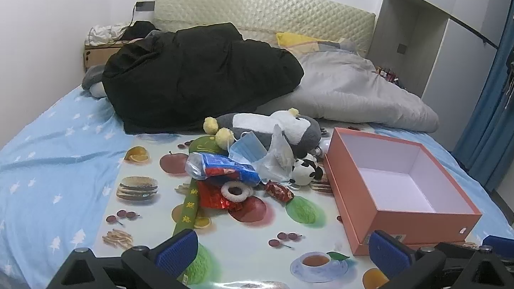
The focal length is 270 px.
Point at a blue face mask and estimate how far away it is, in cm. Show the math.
Pixel: (247, 151)
Edges: (237, 140), (255, 162)
Apparent size = √((255 - 237)² + (162 - 140)²) = 28 px
Real size ≈ 6.9 cm
Depth = focal length · real size / apparent size = 270 · 6.9 / 28 = 66.5 cm
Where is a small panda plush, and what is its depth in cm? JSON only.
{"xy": [306, 172], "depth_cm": 63.0}
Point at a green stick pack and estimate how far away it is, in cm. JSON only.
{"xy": [187, 214], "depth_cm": 46.5}
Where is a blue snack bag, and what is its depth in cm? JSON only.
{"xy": [222, 167], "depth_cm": 52.1}
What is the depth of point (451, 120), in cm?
214.4
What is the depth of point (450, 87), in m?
1.923
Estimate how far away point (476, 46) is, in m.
1.681
